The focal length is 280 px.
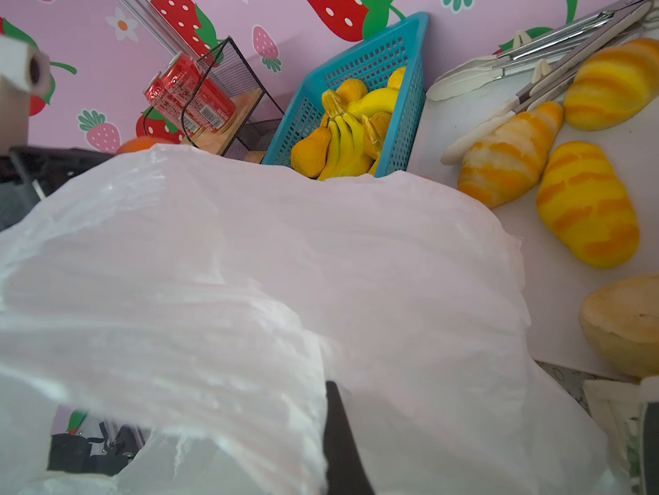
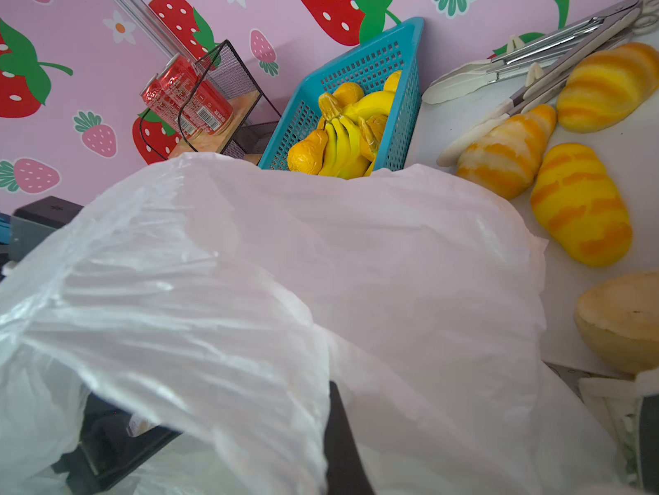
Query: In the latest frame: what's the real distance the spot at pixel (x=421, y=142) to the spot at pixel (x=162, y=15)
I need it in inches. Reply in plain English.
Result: It comes to 26.9 inches.
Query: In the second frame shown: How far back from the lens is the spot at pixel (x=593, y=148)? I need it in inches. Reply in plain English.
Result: The camera is 11.3 inches from the spot at pixel (x=593, y=148).
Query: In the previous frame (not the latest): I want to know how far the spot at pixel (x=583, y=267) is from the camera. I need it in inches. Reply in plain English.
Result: 9.7 inches.
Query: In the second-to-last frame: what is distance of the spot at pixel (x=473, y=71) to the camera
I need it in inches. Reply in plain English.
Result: Maybe 15.6 inches.
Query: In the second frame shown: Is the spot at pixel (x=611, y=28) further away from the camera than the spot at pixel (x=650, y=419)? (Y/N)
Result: Y
